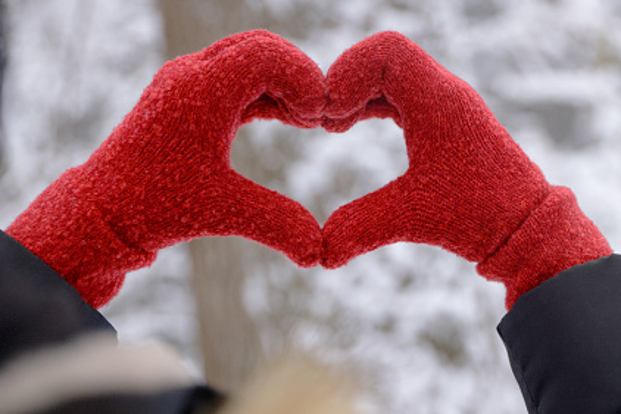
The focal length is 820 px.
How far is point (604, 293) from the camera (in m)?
0.488
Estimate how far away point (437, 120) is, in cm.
51.8
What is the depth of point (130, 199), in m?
0.477
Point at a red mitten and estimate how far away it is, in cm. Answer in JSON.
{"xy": [181, 170], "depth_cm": 48.5}
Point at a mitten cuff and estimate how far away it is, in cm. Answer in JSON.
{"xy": [77, 239], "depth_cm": 46.5}
